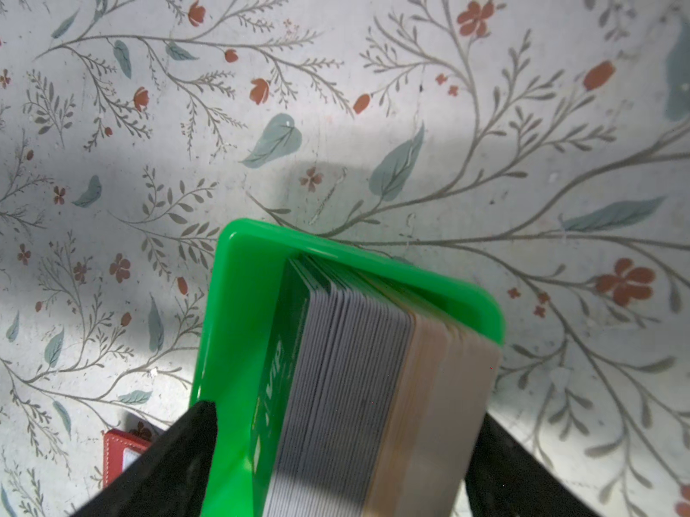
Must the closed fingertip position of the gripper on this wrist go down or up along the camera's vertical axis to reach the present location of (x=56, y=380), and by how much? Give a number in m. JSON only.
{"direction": "down", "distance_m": 0.030}

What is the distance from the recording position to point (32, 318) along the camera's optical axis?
0.199m

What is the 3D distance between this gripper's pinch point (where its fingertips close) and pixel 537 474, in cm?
5.5

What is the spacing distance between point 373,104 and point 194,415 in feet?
0.414

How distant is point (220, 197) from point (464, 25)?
0.427 feet

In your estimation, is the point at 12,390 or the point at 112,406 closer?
the point at 112,406

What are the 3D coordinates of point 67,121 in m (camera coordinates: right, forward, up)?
(-0.177, 0.178, 0.082)

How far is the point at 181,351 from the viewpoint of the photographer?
0.533 ft

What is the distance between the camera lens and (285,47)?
0.134 metres

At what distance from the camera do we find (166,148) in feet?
0.515

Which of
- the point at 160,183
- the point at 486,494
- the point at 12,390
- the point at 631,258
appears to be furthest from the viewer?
the point at 12,390

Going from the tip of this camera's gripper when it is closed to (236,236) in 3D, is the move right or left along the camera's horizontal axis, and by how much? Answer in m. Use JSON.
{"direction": "left", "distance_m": 0.035}

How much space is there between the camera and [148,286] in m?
0.166

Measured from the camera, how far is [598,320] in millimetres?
107

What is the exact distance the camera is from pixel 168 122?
0.510 feet

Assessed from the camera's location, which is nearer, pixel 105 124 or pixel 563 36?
pixel 563 36

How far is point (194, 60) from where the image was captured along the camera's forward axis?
0.149 metres

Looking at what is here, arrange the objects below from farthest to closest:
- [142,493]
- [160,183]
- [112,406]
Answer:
[112,406]
[160,183]
[142,493]

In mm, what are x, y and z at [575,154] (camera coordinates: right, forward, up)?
(83, 106, 35)

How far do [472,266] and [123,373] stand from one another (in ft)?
0.677

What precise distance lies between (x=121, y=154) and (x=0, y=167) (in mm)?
120

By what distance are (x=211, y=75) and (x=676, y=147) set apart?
0.634 feet

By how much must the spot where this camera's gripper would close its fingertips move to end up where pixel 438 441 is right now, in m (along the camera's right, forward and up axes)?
(0.029, -0.015, 0.002)

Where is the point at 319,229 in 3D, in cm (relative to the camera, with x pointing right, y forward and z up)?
(-1.2, 13.5, 1.3)

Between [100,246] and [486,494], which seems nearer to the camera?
[486,494]

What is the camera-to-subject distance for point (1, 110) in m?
0.196

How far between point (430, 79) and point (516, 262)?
77 millimetres
